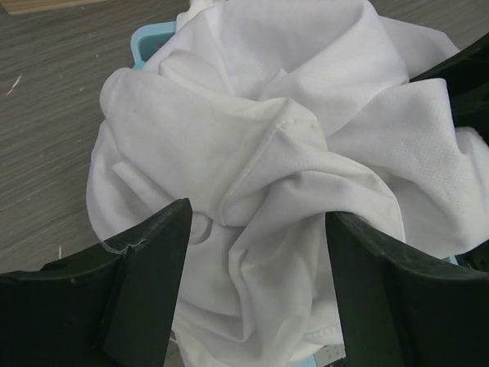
> Along the gripper's pointing direction, would the cloth @ (277, 115) lie beyond a 0.025 metres advance?
A. Yes
B. No
A.
> What left-right shift would put the TCP in line with the cloth @ (277, 115)?
0.009 metres to the right.
